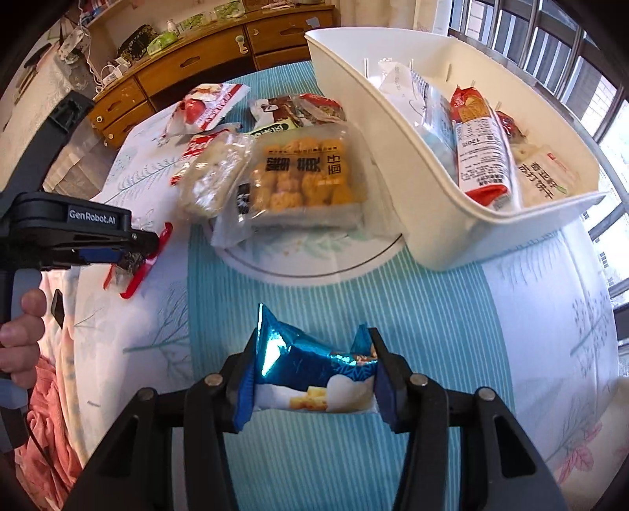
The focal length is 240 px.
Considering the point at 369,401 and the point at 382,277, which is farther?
the point at 382,277

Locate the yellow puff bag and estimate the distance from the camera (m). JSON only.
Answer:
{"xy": [302, 184], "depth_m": 0.153}

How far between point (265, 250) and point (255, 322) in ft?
0.179

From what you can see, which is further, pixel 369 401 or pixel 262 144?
pixel 262 144

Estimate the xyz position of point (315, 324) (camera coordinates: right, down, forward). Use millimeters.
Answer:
(0, 36, 158)

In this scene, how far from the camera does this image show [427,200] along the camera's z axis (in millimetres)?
105

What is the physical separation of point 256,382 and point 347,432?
8.2cm

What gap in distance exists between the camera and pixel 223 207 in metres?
0.151

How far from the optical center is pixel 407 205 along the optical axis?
0.436ft

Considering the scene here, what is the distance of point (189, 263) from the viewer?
186mm

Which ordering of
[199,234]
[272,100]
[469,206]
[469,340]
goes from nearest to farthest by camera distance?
[469,206]
[469,340]
[199,234]
[272,100]

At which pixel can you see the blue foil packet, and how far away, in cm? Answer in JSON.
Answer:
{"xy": [314, 377], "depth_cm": 9.3}

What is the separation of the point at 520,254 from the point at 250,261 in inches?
9.17

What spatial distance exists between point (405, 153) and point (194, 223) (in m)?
0.185

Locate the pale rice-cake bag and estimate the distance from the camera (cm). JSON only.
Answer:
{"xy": [212, 184], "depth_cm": 14.7}

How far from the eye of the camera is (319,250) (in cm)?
17.6

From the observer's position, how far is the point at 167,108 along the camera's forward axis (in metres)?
0.322

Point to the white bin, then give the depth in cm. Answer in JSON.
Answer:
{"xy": [464, 219], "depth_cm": 8.5}

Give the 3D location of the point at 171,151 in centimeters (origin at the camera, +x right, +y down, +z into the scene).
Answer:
(-19.5, -16.1, 25.3)

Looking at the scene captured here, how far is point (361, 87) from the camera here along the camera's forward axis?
0.404ft

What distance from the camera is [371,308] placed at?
15.8 cm
